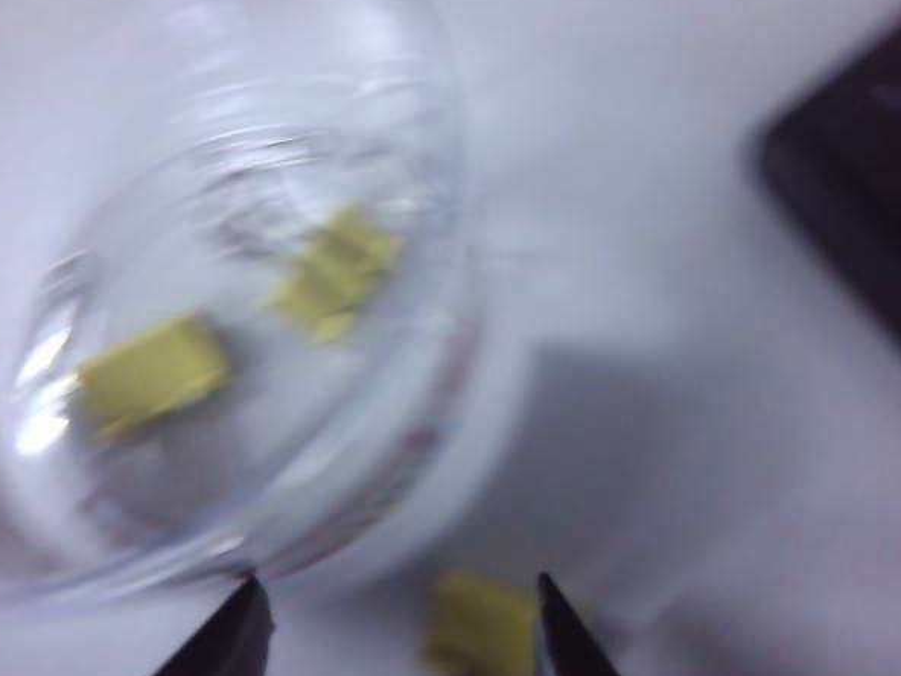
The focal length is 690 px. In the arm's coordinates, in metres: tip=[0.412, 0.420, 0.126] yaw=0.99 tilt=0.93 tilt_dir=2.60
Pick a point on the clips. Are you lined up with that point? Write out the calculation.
Clips: pixel (329, 273)
Going straight down, the gripper lands at: (433, 588)
Offset right in the picture: about -0.024 m
Offset up in the picture: about 0.060 m
Picture right, in the arm's axes = (cos(yaw), sin(yaw)) = (cos(0.99), sin(0.99)) = (0.549, 0.836)
Picture up, in the arm's axes = (-sin(yaw), cos(yaw)) = (-0.836, 0.549)
Move = offset right * picture right + offset up * picture up = -0.024 * (0.549, 0.836) + 0.060 * (-0.836, 0.549) = (-0.063, 0.013) m
Target = tip + move = (0.412, 0.420) + (-0.063, 0.013) = (0.349, 0.433) m
Length of the move = sqrt((-0.063)^2 + 0.013^2) = 0.064 m
Lined up (within 0.02 m)? 0.064 >= 0.02, so no
